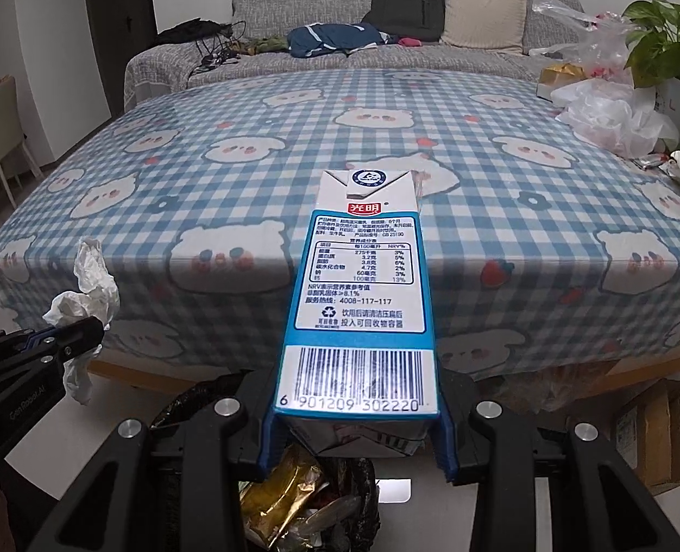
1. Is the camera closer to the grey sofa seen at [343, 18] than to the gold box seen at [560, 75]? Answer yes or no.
no
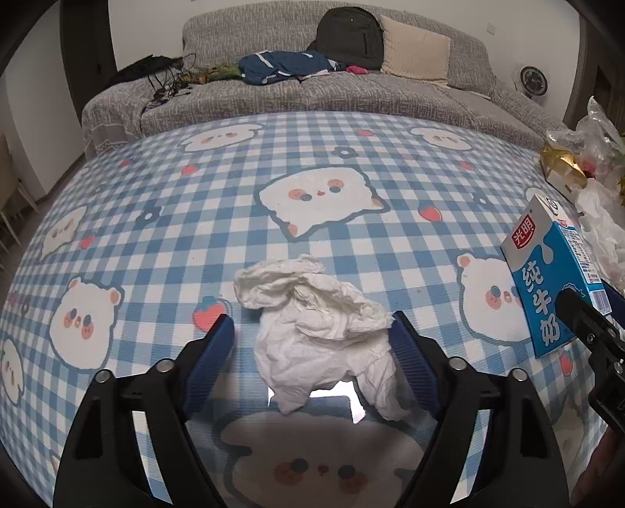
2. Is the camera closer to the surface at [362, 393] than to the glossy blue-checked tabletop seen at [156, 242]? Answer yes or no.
yes
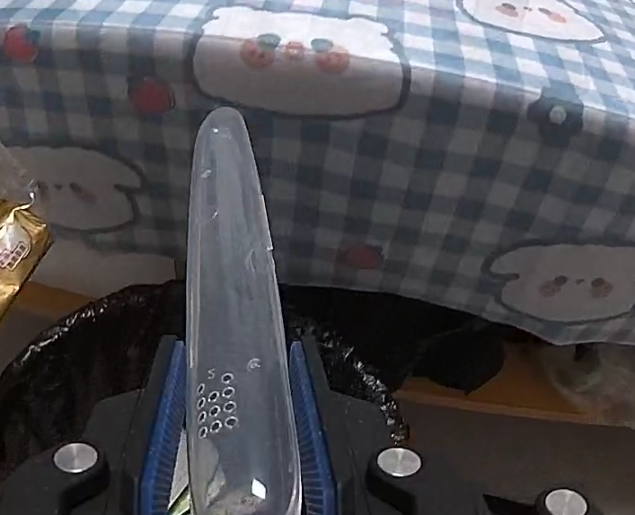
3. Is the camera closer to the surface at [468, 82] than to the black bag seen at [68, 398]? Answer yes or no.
yes
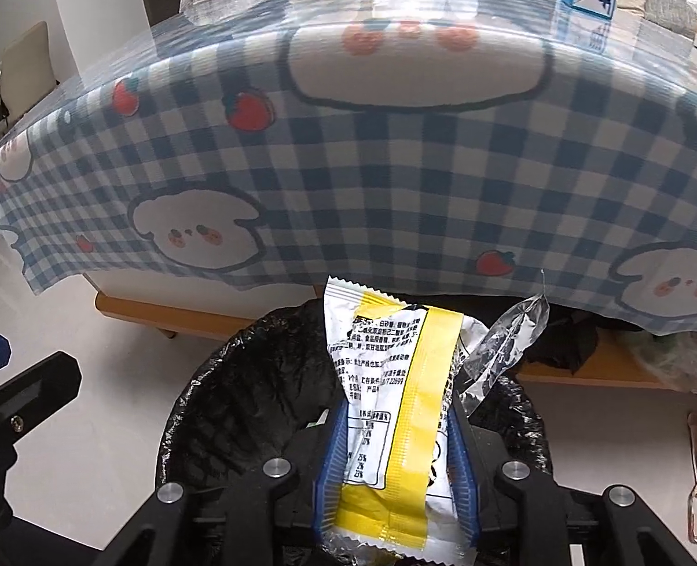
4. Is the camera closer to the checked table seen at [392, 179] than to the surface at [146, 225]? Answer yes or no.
yes
